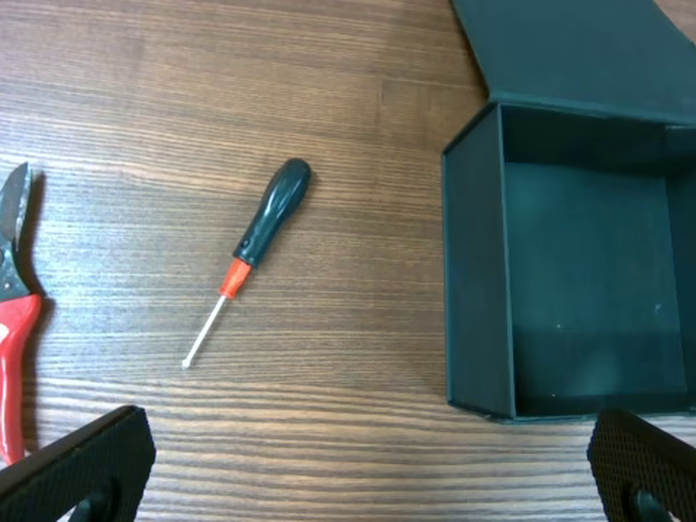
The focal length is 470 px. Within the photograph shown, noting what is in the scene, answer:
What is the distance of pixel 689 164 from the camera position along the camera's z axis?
13.27 inches

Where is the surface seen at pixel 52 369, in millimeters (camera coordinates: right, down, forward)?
(-169, 62, 278)

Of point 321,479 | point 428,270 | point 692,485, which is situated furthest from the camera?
point 428,270

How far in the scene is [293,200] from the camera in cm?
30.2

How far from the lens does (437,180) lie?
1.108ft

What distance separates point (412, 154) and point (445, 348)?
0.14 meters

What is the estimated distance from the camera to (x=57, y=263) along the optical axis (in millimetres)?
287

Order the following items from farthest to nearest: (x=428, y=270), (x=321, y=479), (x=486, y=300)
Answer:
(x=428, y=270)
(x=321, y=479)
(x=486, y=300)

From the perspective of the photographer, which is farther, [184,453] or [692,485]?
[184,453]

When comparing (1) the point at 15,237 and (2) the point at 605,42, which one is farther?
(2) the point at 605,42

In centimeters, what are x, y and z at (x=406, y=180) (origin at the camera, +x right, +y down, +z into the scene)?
(4.2, -5.7, 33.3)

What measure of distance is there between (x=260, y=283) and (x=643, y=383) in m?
0.29

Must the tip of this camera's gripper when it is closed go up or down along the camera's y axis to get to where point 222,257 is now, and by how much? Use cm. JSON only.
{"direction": "up", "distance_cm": 3.6}

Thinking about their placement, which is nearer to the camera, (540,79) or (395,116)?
(540,79)

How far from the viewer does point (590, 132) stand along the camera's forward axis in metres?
0.29

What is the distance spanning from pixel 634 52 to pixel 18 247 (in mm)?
424

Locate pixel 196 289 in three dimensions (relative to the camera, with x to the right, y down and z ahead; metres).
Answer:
(-0.094, 0.018, 0.298)

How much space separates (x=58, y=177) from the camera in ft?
0.97

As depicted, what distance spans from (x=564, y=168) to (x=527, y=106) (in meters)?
0.11

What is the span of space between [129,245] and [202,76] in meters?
0.12

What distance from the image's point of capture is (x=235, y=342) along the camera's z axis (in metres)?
0.30

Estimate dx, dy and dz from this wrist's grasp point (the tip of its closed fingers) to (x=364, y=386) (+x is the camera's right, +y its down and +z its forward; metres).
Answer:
(0.007, 0.047, 0.210)

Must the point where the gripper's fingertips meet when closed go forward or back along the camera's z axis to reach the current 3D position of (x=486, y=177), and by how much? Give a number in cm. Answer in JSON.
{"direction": "forward", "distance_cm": 18.1}

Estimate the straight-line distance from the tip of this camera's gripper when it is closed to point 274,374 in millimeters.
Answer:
212

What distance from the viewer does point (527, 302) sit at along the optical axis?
13.08 inches

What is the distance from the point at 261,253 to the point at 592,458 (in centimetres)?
23.3

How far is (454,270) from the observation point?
31.7 cm
